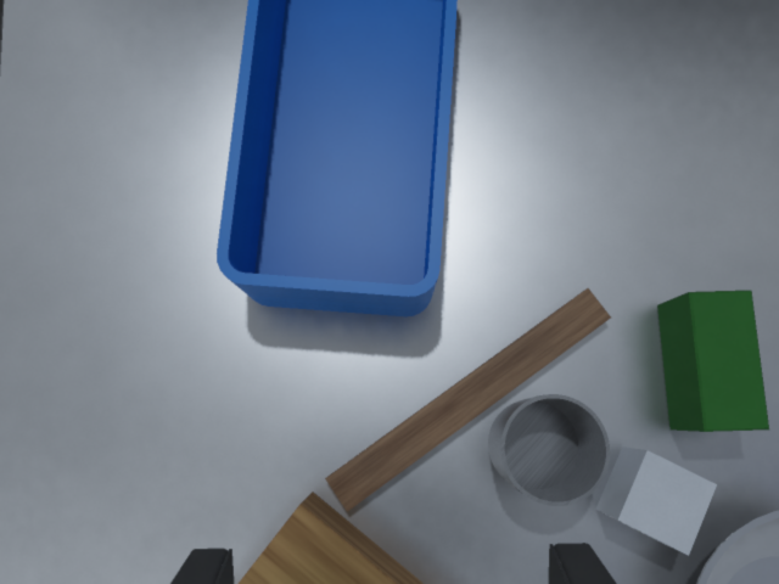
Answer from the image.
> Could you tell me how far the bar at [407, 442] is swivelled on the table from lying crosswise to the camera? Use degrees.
35 deg
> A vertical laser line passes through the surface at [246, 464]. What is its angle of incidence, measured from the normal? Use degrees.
0 deg
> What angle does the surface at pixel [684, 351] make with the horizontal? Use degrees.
90 deg
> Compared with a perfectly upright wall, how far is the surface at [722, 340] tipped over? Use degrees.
90 deg
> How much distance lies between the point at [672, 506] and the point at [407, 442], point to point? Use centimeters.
11.9 cm
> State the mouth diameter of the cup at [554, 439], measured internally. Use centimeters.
4.2 cm
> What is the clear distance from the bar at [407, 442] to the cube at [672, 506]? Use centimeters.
5.3 cm
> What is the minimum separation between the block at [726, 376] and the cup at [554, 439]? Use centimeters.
4.4 cm
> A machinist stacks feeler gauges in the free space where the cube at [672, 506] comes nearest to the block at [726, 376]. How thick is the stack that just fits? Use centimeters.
1.8 cm
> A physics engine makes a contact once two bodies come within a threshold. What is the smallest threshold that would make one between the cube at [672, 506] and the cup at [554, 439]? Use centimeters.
1.7 cm
